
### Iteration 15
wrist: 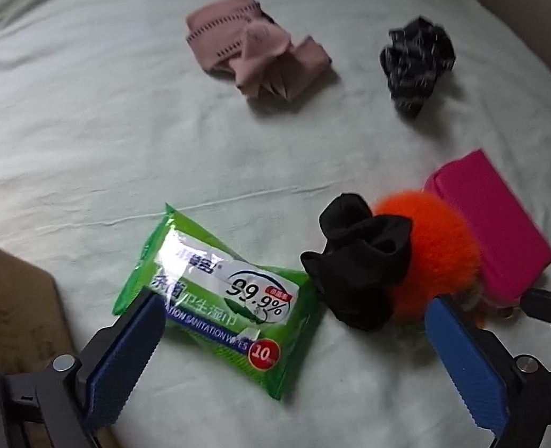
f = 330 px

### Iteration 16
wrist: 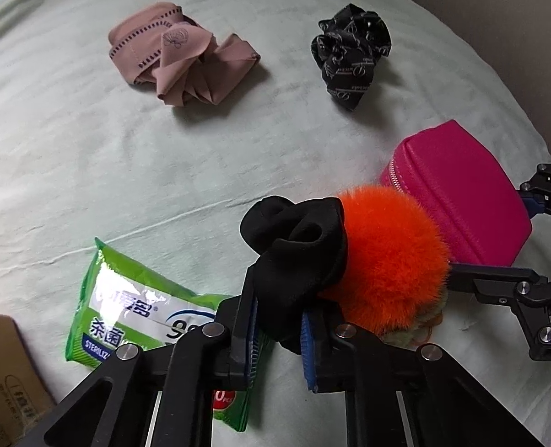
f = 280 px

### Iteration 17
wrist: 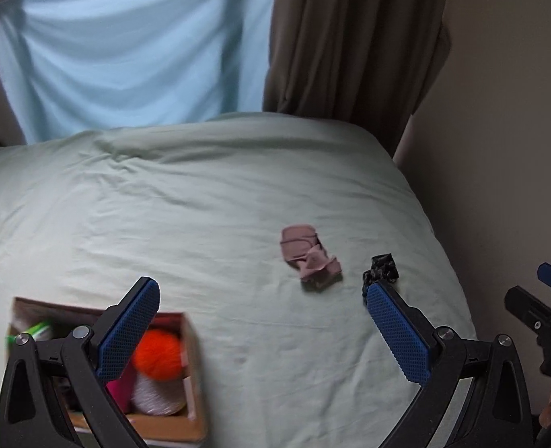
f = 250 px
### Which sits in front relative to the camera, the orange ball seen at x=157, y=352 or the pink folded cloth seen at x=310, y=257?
The orange ball.

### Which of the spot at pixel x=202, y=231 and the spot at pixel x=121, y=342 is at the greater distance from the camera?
The spot at pixel x=202, y=231.

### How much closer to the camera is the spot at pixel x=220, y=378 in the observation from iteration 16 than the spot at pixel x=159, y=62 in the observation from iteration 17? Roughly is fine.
55cm.

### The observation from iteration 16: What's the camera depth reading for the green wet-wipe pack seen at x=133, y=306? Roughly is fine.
11cm.

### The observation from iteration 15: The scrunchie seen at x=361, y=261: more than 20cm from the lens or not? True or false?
False.

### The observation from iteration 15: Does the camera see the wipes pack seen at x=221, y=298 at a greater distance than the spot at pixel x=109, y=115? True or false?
False.

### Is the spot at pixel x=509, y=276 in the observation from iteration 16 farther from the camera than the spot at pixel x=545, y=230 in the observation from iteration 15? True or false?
False.

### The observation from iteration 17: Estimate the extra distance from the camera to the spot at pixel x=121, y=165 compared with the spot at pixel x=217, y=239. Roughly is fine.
8cm.

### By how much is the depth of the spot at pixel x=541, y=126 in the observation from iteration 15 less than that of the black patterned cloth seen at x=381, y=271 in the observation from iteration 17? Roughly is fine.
17cm.

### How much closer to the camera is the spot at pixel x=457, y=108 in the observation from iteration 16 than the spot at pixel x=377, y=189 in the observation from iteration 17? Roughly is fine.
40cm.

